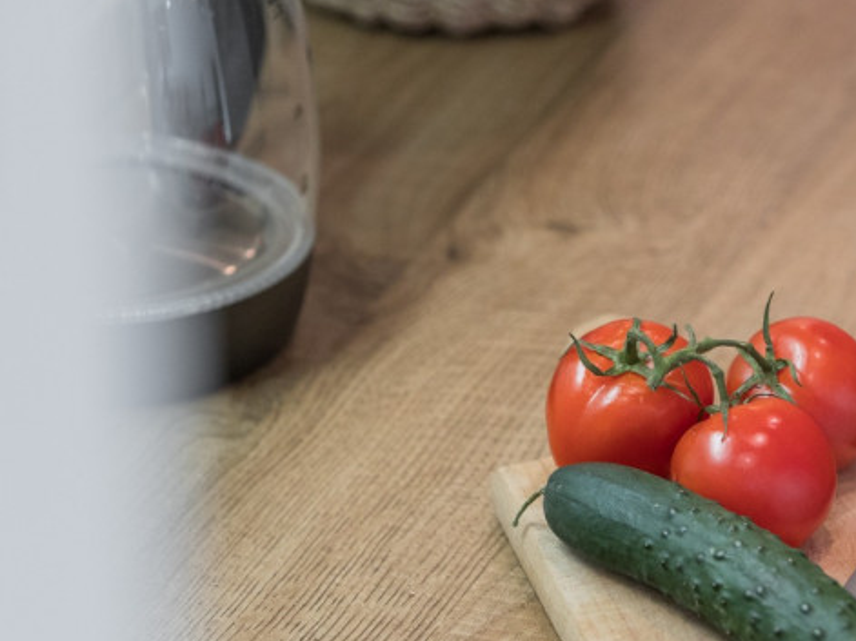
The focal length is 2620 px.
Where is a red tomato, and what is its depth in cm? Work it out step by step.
Position in the image: (622, 405)
Endpoints: (546, 420), (713, 387)
Size in pixels = sqrt((713 - 546)^2 + (420 - 387)^2) = 170 px
Actual size ≈ 6.7 cm
Depth = focal length * actual size / size in pixels = 2620 * 6.7 / 170 = 103.3 cm
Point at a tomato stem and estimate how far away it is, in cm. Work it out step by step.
Position in the image: (691, 353)
Endpoints: (577, 353), (796, 374)
Size in pixels = sqrt((796 - 577)^2 + (374 - 353)^2) = 220 px
Actual size ≈ 8.7 cm
Depth = focal length * actual size / size in pixels = 2620 * 8.7 / 220 = 103.6 cm
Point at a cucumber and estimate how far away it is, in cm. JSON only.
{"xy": [731, 580], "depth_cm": 95.9}
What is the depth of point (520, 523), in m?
1.07
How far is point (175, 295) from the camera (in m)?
1.18
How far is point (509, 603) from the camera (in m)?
1.05
